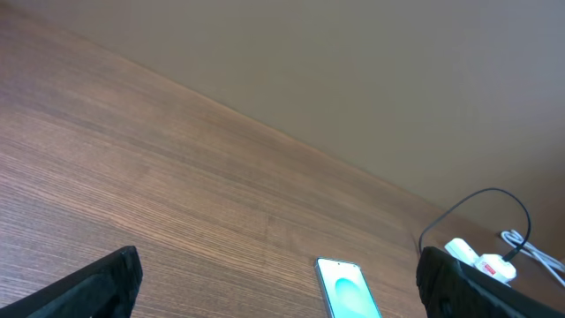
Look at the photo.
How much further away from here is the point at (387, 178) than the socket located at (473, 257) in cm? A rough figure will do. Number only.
17
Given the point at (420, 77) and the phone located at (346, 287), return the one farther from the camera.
point at (420, 77)
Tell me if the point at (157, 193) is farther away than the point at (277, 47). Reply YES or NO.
NO
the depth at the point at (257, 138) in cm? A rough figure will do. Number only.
56
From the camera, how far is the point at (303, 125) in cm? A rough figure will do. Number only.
63
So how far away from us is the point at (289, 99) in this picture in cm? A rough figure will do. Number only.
60
